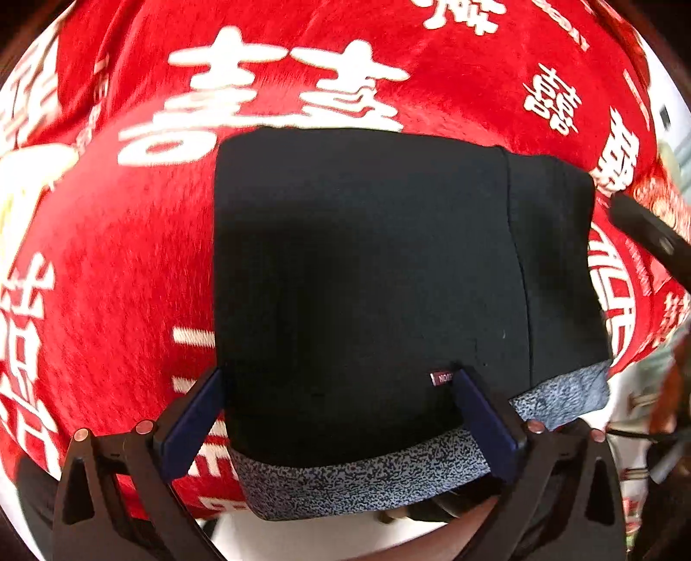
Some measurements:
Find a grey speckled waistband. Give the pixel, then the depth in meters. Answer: (367,479), 0.085 meters
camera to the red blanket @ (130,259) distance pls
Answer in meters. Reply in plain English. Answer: Close to 0.138 meters.
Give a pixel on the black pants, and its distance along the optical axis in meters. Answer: (367,268), 0.113 meters
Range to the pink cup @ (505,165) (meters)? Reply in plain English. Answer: I can't tell, because I don't see any pink cup.
